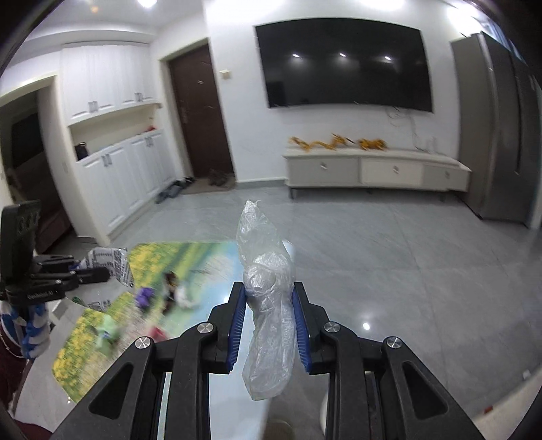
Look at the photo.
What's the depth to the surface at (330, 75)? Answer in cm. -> Roughly 131.5 centimetres.
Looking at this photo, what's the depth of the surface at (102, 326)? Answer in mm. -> Roughly 355 millimetres.
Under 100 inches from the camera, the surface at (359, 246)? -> Yep
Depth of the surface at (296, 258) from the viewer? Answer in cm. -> The camera is 119.0 centimetres from the surface at (296, 258).
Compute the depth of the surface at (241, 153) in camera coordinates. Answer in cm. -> About 202.7 centimetres.
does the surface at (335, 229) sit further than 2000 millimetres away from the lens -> Nope
